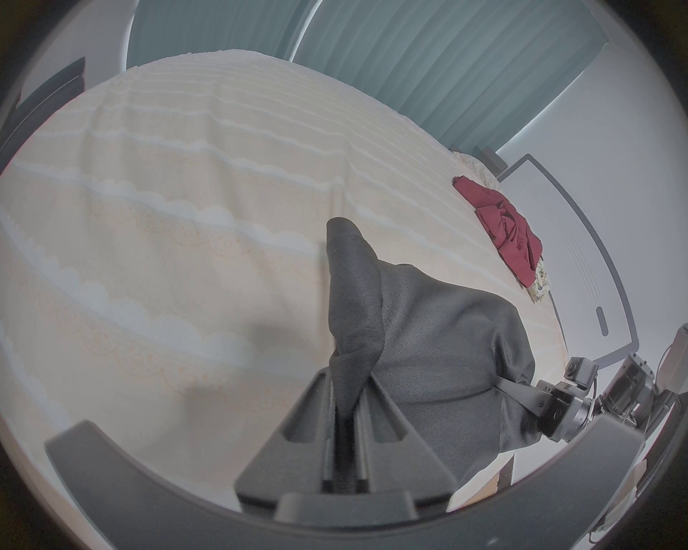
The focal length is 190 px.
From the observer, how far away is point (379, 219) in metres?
0.19

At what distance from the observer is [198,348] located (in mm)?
73

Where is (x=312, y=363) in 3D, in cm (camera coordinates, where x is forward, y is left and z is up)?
(9.7, 1.7, -5.0)

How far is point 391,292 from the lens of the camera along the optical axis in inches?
5.32

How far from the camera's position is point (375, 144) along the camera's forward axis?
31.3 cm

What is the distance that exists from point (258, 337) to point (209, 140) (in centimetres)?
19.3

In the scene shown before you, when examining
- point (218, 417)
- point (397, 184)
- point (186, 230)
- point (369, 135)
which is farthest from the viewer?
point (369, 135)

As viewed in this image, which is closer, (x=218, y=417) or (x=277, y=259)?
(x=218, y=417)

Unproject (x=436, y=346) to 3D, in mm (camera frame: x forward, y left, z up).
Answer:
(140, -79, -60)

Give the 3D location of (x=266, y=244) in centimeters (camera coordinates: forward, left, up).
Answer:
(11.7, 5.1, 2.0)

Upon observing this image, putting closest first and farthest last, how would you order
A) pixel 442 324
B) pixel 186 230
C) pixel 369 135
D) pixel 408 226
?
pixel 186 230 → pixel 442 324 → pixel 408 226 → pixel 369 135

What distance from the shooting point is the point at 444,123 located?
1.10m

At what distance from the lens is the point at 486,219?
42.0 centimetres

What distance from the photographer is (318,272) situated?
0.411 feet

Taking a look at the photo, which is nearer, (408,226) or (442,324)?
(442,324)

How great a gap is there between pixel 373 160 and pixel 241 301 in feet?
0.92

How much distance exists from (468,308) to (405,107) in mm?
1559

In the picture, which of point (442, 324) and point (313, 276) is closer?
point (313, 276)

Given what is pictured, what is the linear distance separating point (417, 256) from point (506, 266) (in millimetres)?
394

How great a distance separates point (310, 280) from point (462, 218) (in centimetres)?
37.8

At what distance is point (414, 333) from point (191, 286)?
0.15m

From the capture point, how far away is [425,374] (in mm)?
125

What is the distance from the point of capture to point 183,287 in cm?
8.1
